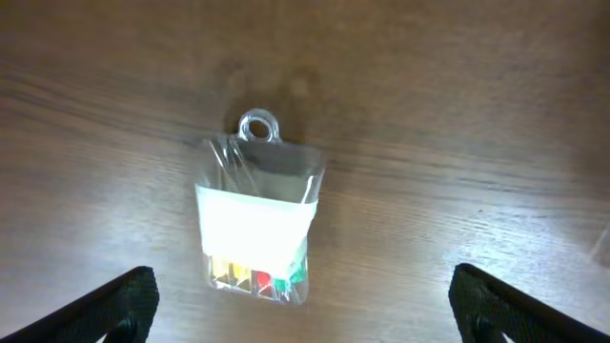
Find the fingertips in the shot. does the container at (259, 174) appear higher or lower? higher
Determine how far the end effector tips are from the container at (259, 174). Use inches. 3.9 in
